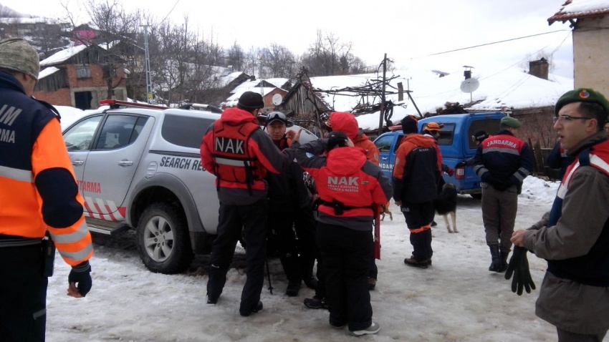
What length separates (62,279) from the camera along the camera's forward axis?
5.32 m

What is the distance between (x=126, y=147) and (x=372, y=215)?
3.24 metres

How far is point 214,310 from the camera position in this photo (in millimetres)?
4664

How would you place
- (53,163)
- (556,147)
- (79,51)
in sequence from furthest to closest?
(79,51) → (556,147) → (53,163)

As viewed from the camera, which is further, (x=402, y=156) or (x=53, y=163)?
(x=402, y=156)

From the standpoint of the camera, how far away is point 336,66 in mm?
59531

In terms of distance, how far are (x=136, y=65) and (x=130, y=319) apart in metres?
33.7

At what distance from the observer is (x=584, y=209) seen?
2.49 meters

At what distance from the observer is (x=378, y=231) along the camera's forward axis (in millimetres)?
5188

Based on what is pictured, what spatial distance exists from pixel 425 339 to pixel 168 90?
31587 mm

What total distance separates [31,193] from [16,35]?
149 feet

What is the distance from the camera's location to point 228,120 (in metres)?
4.51

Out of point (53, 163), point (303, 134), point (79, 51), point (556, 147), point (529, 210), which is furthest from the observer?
point (79, 51)

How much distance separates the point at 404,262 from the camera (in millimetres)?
6418

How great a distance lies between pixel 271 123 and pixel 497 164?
2.77 metres

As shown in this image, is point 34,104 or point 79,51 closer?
point 34,104

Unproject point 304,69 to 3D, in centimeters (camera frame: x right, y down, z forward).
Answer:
(1, -392, 1912)

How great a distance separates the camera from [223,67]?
170ft

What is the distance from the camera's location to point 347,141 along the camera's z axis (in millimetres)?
4316

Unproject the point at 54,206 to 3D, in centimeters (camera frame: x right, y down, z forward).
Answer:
(-120, 17, 240)

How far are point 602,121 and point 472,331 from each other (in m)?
2.27

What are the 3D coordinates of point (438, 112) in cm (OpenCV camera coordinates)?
(541, -235, 2003)

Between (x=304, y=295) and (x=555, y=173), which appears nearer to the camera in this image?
(x=304, y=295)
